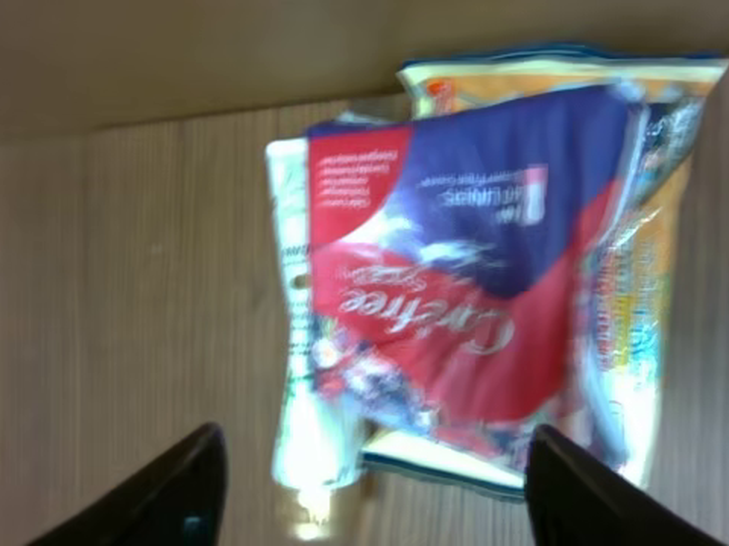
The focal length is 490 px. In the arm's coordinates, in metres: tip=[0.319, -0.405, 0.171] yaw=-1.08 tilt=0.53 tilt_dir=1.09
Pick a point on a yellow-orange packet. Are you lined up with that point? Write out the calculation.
Yellow-orange packet: at (638, 304)
Where the gripper would land: (457, 360)
Error right in the picture ≈ 0.070 m
Error up in the picture ≈ 0.021 m
Picture right, in the arm's axes = (cos(yaw), sin(yaw)) = (cos(-1.08), sin(-1.08)) = (0.471, -0.882)
Picture up, in the arm's axes = (-sin(yaw), cos(yaw)) = (0.882, 0.471)
Move = error right · picture right + error up · picture up = 0.070 · (0.471, -0.882) + 0.021 · (0.882, 0.471) = (0.051, -0.052) m
Goal = tip + move = (0.319, -0.405) + (0.051, -0.052) = (0.370, -0.457) m
Distance to move = √(0.051² + (-0.052)²) = 0.073 m
Lined up (within 0.02 m)? 0.073 ≥ 0.02, so no
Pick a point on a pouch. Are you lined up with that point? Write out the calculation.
Pouch: at (477, 304)
Where the gripper would land: (457, 360)
Error right in the picture ≈ 0.007 m
Error up in the picture ≈ 0.022 m
Picture right, in the arm's axes = (cos(yaw), sin(yaw)) = (cos(-1.08), sin(-1.08)) = (0.471, -0.882)
Picture up, in the arm's axes = (-sin(yaw), cos(yaw)) = (0.882, 0.471)
Move = error right · picture right + error up · picture up = 0.007 · (0.471, -0.882) + 0.022 · (0.882, 0.471) = (0.023, 0.004) m
Goal = tip + move = (0.319, -0.405) + (0.023, 0.004) = (0.342, -0.401) m
Distance to move = √(0.023² + 0.004²) = 0.023 m
Lined up (within 0.02 m)? 0.023 ≥ 0.02, so no
